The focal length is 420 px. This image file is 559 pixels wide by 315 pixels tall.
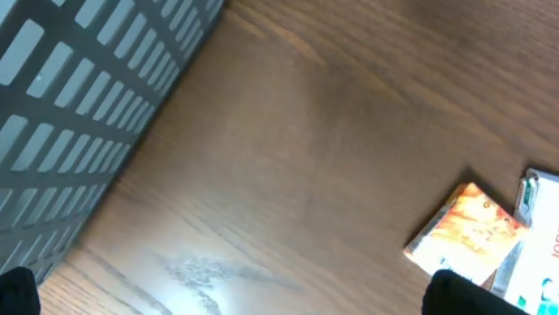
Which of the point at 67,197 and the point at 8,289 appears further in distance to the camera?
the point at 67,197

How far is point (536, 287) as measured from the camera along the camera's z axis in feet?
1.19

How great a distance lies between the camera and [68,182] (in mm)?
259

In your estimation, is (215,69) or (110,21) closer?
(110,21)

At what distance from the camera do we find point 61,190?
0.26m

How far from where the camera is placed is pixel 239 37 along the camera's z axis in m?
0.39

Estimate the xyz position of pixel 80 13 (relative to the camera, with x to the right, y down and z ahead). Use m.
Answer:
(-0.089, -0.064, 0.177)

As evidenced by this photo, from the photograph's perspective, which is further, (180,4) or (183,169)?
(183,169)

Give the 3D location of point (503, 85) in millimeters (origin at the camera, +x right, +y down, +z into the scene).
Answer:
(187, -62, 379)

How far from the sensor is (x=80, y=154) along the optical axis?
25.0 centimetres

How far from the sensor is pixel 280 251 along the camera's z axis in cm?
36.9

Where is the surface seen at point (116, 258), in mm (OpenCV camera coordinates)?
(-148, 91, 370)

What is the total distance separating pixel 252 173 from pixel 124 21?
199 mm

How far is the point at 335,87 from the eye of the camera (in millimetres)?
381

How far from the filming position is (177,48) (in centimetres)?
31.4

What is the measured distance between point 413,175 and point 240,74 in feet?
0.57

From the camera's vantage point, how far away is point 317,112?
379 mm

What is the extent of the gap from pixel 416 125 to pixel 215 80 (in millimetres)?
180

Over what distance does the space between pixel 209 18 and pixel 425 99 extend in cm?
19.7

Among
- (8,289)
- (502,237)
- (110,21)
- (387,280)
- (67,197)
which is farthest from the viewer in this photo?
(387,280)

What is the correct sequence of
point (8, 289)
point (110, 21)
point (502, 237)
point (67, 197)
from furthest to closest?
point (502, 237) > point (67, 197) > point (110, 21) > point (8, 289)

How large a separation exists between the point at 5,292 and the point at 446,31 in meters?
0.39

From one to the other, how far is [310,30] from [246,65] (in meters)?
0.07
